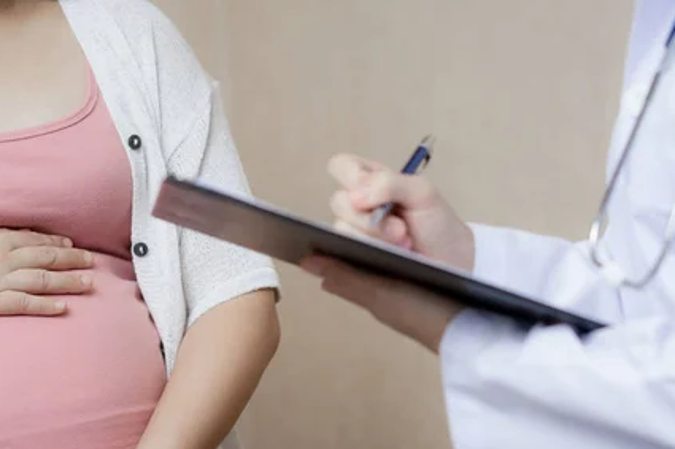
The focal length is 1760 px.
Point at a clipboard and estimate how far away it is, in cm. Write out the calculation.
Pixel: (340, 246)
Opposite edges: (159, 195), (601, 326)
Size in pixels = sqrt((601 - 159)**2 + (326 - 195)**2) = 461 px
Actual size ~ 29.8 cm
Depth = focal length * actual size / size in pixels = 1760 * 29.8 / 461 = 113.8 cm
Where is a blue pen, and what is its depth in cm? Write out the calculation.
Pixel: (408, 168)
Opposite edges: (372, 227), (434, 137)
Size in pixels = sqrt((434 - 372)**2 + (227 - 137)**2) = 109 px
Actual size ~ 8.4 cm
Depth = focal length * actual size / size in pixels = 1760 * 8.4 / 109 = 135.6 cm
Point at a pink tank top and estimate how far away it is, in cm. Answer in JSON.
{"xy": [2, 362], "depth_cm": 154.6}
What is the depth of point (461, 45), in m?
2.045
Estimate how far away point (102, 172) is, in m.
1.627
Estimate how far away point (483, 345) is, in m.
1.205
